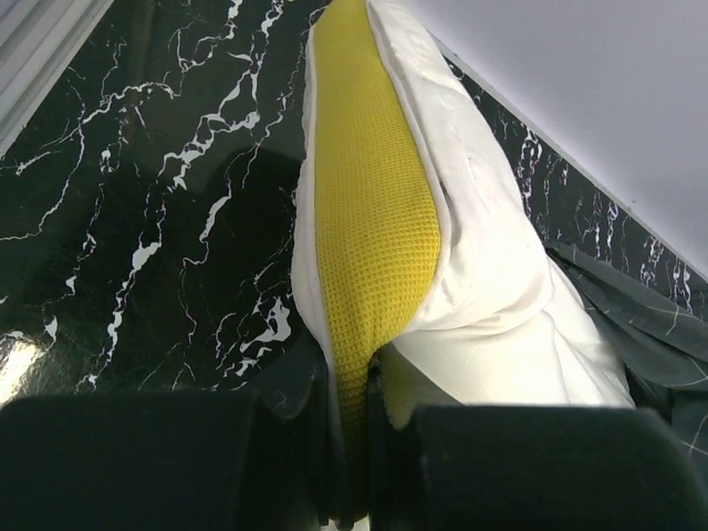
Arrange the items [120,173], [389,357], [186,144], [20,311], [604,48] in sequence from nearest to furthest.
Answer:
[389,357], [20,311], [120,173], [186,144], [604,48]

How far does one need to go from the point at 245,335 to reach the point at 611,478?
1.183 ft

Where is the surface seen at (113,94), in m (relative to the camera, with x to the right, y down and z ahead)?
(-0.197, -0.143, 0.347)

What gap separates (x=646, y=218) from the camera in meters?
0.771

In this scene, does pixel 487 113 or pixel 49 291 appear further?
pixel 487 113

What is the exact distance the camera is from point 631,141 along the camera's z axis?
25.17 inches

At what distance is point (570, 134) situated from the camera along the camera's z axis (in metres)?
0.659

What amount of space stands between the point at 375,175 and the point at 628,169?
28.70 inches

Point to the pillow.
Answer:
(487, 288)

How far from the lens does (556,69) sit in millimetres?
568

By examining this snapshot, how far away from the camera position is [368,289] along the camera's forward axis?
108 mm

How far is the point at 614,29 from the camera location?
0.500 m

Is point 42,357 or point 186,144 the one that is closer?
point 42,357

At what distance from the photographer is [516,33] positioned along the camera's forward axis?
0.540 m

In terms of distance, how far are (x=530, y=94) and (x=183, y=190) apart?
0.506 meters

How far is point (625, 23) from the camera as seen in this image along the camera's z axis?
0.492 m

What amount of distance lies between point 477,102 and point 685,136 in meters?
0.308

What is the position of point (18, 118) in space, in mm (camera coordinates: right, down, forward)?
(-247, -110, 312)
